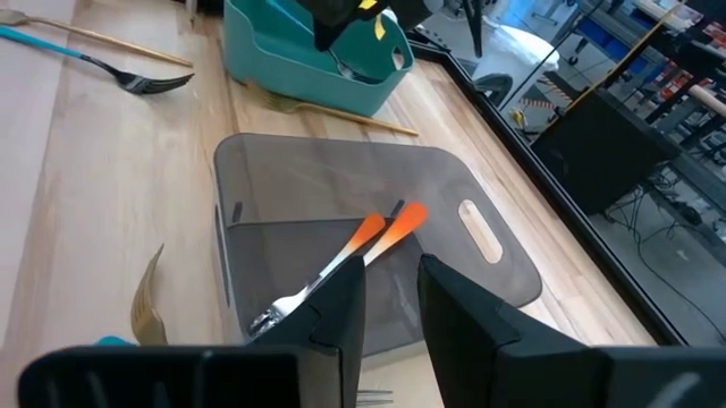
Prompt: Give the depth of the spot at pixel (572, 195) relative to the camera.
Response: 2.34 meters.

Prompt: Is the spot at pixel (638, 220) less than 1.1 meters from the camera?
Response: No.

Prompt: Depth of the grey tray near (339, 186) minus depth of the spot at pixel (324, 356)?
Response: 0.27 meters.

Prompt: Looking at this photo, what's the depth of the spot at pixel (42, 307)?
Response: 0.20 meters.

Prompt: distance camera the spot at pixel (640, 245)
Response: 2.44 meters.

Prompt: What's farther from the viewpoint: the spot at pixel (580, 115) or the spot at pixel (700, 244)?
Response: The spot at pixel (700, 244).

